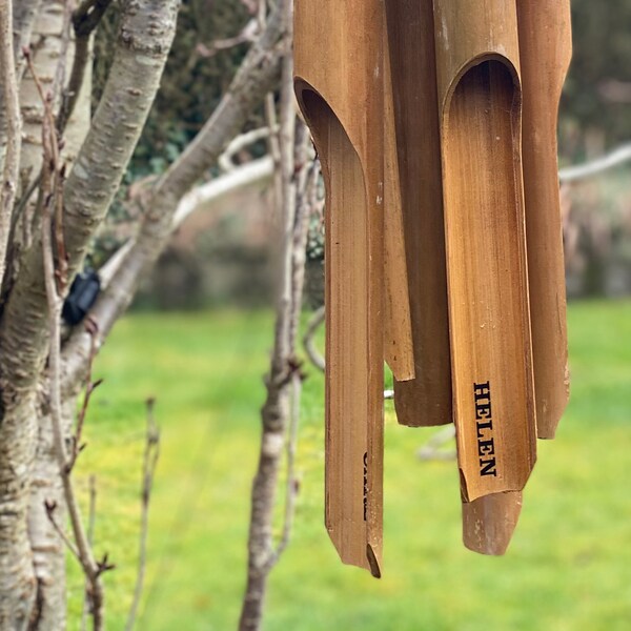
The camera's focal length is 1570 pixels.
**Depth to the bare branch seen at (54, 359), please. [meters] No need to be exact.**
1.47 m

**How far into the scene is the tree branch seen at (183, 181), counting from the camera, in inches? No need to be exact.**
70 in

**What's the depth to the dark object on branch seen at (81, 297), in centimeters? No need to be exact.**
169 cm

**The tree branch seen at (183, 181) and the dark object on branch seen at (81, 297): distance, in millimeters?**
184 mm

